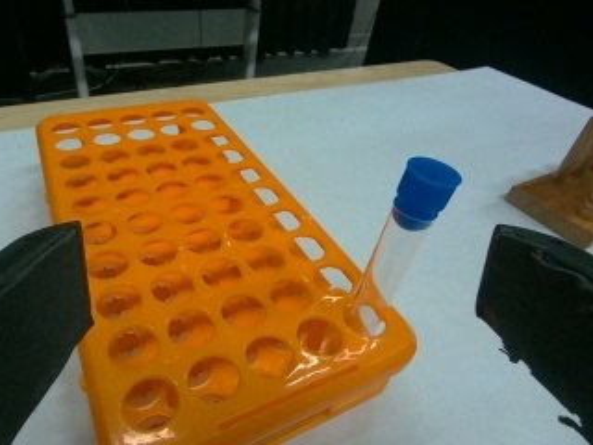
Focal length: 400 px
The blue cap at [430, 180] — how long is it (m)? No need to be exact.

0.02

dist the orange rack at [228, 356] to the blue cap at [430, 180] (m)? No need to be exact.

0.09

0.031 metres of clearance, enough for the blue cap at [430, 180]? (yes/no)

Yes.

